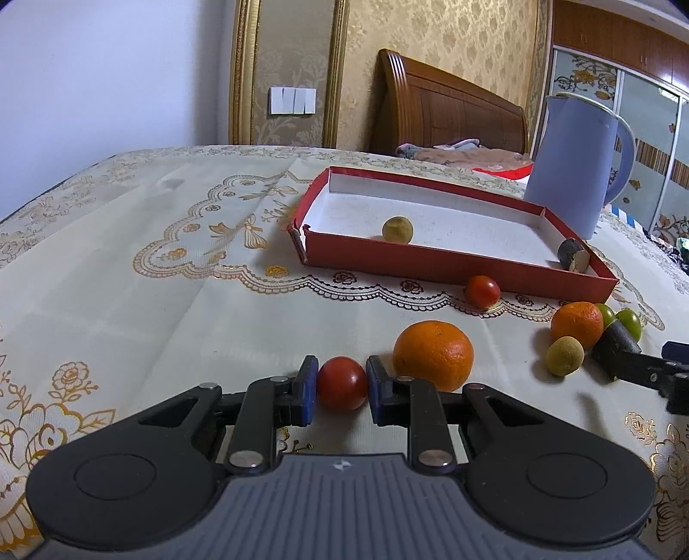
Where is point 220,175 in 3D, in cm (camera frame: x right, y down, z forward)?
(-18.5, -17.1, 45.2)

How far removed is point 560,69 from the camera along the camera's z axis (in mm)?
2367

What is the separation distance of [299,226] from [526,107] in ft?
9.92

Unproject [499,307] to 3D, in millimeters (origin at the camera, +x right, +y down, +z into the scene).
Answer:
(129, 17, 241)

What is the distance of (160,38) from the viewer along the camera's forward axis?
597mm

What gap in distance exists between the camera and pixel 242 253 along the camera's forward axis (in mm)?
263

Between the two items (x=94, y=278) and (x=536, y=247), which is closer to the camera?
(x=94, y=278)

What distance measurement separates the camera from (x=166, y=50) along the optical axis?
0.63 meters

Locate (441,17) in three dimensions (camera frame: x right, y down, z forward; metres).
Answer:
(0.511, -1.368, 1.156)

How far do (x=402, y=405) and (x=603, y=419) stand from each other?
0.17 metres

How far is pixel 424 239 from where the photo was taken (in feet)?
1.06

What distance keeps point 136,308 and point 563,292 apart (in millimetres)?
358

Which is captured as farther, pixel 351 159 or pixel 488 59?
pixel 488 59

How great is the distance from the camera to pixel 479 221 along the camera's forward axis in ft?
1.27

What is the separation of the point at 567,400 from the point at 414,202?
1.019 ft

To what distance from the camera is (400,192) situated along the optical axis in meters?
0.40

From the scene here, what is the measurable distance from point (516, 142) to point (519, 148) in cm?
9.3

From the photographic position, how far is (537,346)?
204 mm

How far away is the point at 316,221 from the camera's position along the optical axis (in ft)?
1.05

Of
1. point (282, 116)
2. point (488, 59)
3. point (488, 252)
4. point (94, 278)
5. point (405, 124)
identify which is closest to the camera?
point (94, 278)

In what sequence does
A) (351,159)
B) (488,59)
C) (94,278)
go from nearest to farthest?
(94,278), (351,159), (488,59)

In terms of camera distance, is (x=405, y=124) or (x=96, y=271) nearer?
(x=96, y=271)

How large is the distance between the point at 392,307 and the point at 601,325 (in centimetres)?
16.7
